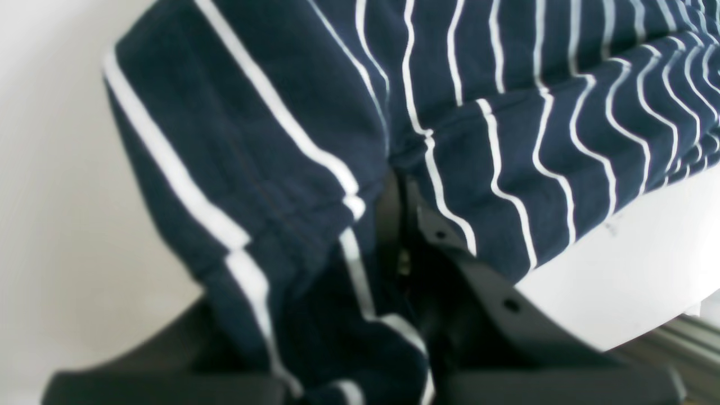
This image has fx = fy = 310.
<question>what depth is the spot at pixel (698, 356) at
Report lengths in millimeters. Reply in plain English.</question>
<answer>Somewhere near 288 millimeters.</answer>
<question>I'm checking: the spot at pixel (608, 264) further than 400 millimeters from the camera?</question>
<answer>Nope</answer>
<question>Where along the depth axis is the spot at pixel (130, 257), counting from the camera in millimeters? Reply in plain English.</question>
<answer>146 millimeters or so.</answer>
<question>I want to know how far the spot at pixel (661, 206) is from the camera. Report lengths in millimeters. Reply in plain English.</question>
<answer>The depth is 224 millimeters.</answer>
